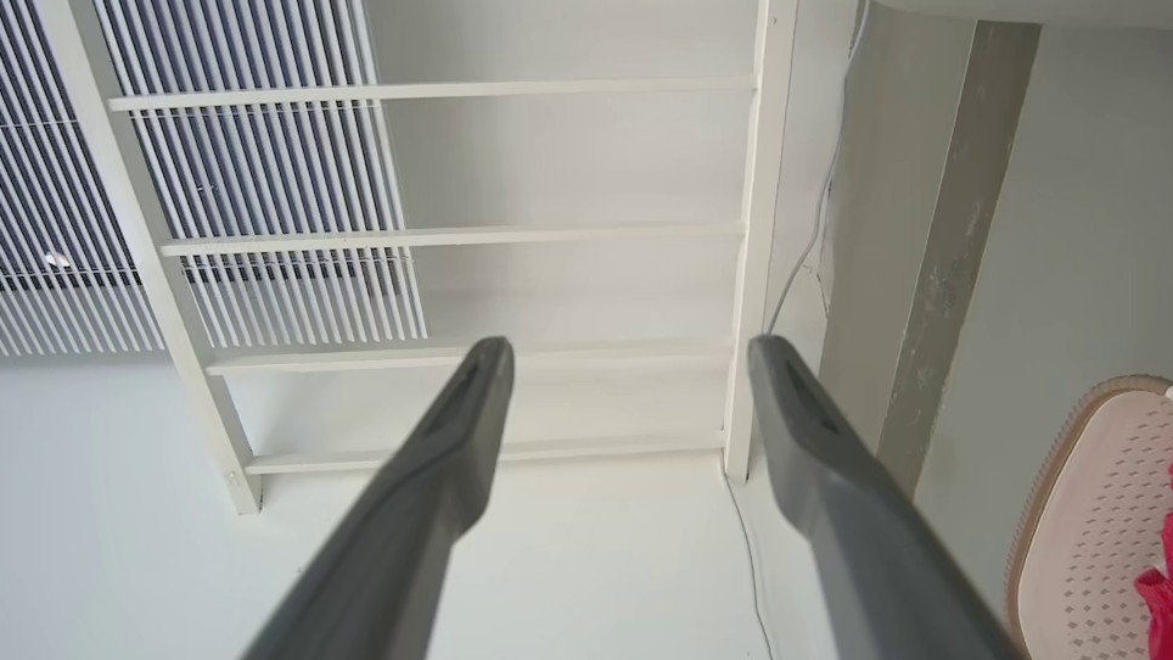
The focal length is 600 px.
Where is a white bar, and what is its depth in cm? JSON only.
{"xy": [706, 228], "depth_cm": 82.7}
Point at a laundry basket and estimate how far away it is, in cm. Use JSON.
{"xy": [1101, 502], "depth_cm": 44.4}
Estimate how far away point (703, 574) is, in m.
0.98
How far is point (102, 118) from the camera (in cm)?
71.1
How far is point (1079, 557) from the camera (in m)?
0.47
